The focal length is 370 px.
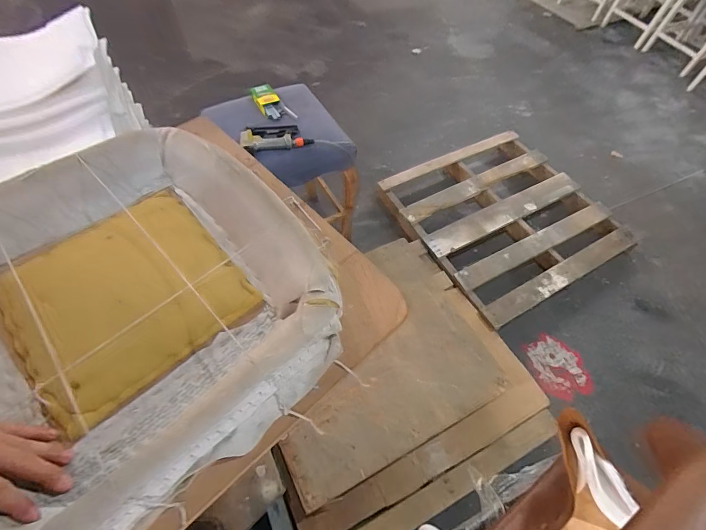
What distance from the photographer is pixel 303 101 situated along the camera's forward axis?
1421mm

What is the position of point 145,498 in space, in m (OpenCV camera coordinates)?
(-0.230, 0.259, 0.408)

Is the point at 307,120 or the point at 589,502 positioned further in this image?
the point at 307,120

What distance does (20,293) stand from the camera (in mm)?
526

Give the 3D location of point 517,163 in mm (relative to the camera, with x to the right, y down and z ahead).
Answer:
(949, -583, 2121)

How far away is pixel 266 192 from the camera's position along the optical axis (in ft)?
1.945

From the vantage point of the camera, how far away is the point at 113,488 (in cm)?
38.7

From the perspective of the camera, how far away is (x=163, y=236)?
0.600 metres

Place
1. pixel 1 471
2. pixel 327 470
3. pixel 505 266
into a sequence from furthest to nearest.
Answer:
1. pixel 505 266
2. pixel 327 470
3. pixel 1 471

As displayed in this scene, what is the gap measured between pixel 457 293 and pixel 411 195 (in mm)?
740

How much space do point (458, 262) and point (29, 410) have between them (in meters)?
1.768

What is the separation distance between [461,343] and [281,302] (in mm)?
1095

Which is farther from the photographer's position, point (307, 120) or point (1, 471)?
point (307, 120)

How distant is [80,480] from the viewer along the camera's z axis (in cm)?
43.5

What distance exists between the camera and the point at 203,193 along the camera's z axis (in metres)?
0.666

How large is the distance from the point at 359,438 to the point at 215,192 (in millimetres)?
973

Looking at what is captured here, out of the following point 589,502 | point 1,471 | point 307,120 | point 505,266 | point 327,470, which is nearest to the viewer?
point 1,471

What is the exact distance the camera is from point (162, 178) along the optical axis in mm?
695

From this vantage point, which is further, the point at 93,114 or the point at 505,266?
the point at 505,266

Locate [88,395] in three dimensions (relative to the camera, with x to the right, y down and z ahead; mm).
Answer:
(-339, 167, 472)

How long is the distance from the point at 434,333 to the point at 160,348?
1146 millimetres

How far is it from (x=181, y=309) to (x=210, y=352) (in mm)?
73

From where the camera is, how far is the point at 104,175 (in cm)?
65.0
